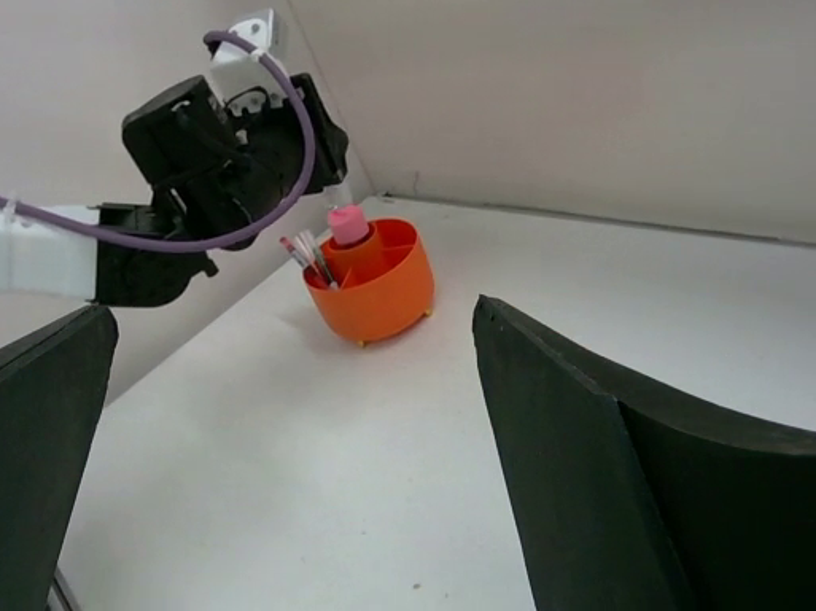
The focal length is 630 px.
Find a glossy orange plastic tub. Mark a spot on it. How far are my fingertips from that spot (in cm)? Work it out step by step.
Where the fingertips would meet: at (292, 315), depth ~ 14.9 cm
Glossy orange plastic tub: at (387, 285), depth ~ 69.9 cm
Ahead = object depth - fingertip depth = 69.9 - 14.9 = 55.0 cm
Right of the fingertips ~ 8.5 cm
Down from the fingertips ~ 3.8 cm
Straight-line distance = sqrt(ahead**2 + right**2 + down**2) = sqrt(55.0**2 + 8.5**2 + 3.8**2) = 55.8 cm
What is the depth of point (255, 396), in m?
0.755
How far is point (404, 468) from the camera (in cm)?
57.8
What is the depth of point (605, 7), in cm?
65.1
